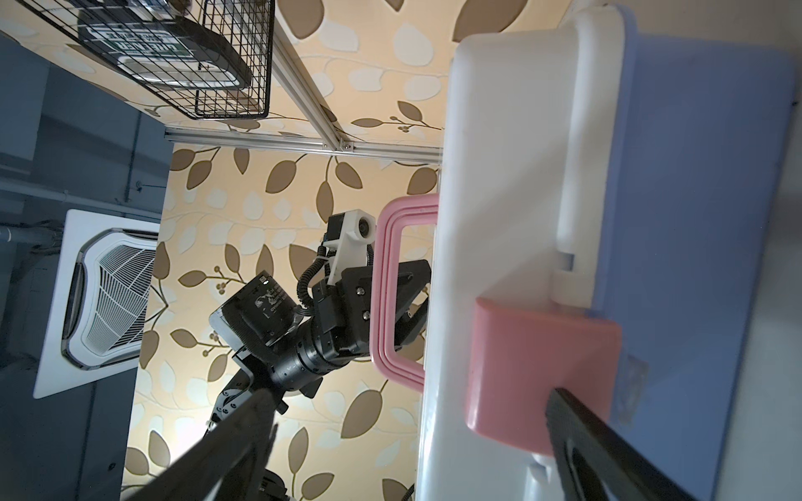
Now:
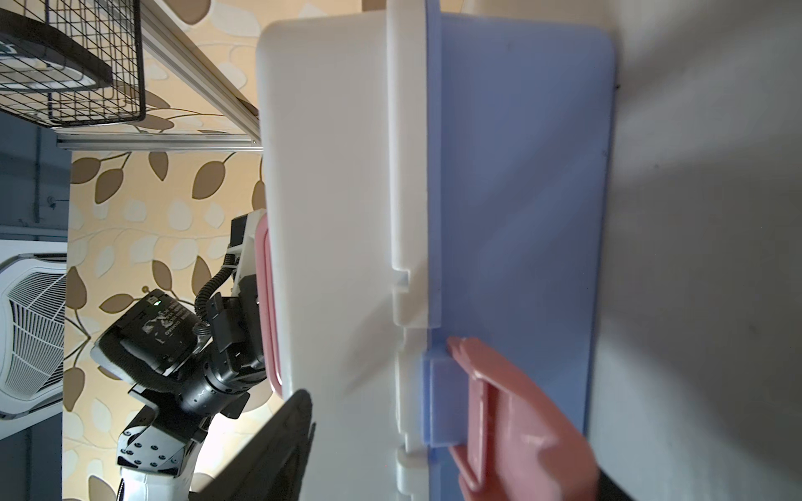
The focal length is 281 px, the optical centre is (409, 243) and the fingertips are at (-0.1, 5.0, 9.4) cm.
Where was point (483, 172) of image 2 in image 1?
[653, 173]
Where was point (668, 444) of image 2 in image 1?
out of view
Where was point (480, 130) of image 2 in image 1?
[656, 135]
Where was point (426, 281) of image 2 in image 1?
[595, 264]
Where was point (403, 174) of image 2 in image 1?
[585, 168]
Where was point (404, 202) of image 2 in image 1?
[582, 193]
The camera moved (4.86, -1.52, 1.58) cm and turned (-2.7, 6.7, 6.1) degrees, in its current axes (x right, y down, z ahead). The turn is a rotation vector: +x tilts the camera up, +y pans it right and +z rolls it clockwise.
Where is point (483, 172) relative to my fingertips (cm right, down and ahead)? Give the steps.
In image 1: (653, 173)
Lens distortion: small
With the camera's turn undone = (653, 173) rotated by (2.7, -6.7, -6.1) degrees = (595, 143)
Disparity in x = 595 - 483 = 112 px
Pixels from centre = 595 - 409 = 186 px
Depth = (focal length · move right - pixels from centre · move ahead) / disparity = (281 · 4.86 - 186 · 1.58) / 112 = (1365.66 - 293.88) / 112 = 1071.78 / 112 = 9.6 cm
Right of the camera = (x - centre x) · depth / focal length = (483 - 409) · 9.6 / 281 = 2.5 cm
Down from the camera = (y - centre y) · depth / focal length = (172 - 243) · 9.6 / 281 = -2.4 cm
From the fingertips = (right, down, depth) - fingertips = (2.5, -2.4, 9.6) - (-0.1, 5.0, 9.4) = (2.6, -7.4, 0.2) cm
Would the fingertips close on that exact spot? no
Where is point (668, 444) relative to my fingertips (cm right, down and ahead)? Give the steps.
In image 1: out of view, so can't triangulate
Depth by eye ≈ 8.4 cm
Right of the camera ≈ 7.7 cm
Down from the camera ≈ 5.6 cm
From the fingertips = (right, down, depth) - fingertips = (7.7, 5.6, 8.4) - (-0.1, 5.0, 9.4) = (7.8, 0.6, -1.0) cm
Would the fingertips close on that exact spot? no
